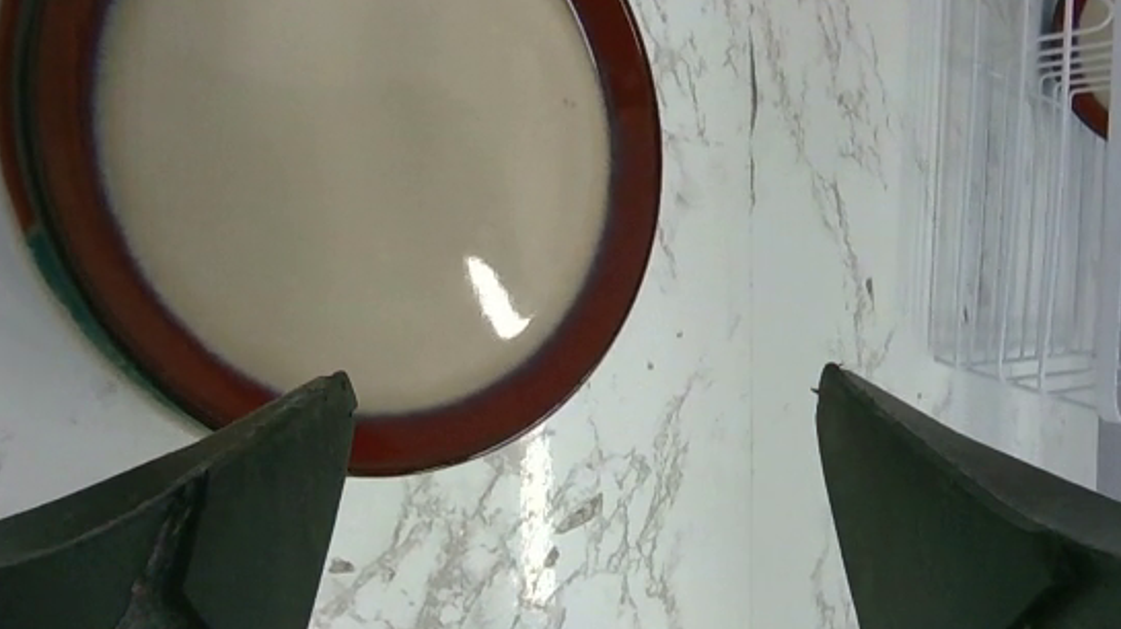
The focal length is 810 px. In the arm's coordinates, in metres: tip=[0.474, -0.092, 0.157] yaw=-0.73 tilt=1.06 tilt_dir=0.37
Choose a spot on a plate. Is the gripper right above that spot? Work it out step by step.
Plate: pixel (323, 91)
Going straight down, the gripper lands at: (332, 356)
Gap right in the image ≈ -0.004 m
Gap up in the image ≈ 0.080 m
Image right, in the arm's axes = (cos(yaw), sin(yaw)) = (cos(-0.73), sin(-0.73)) = (0.745, -0.667)
Image up, in the arm's axes = (-sin(yaw), cos(yaw)) = (0.667, 0.745)
Move = gap right × image right + gap up × image up = -0.004 × (0.745, -0.667) + 0.080 × (0.667, 0.745) = (0.050, 0.062) m
New position = tip + move = (0.474, -0.092) + (0.050, 0.062) = (0.524, -0.030) m
Length of the move = √(0.050² + 0.062²) = 0.080 m
Lined up (within 0.02 m)? 0.080 ≥ 0.02, so no
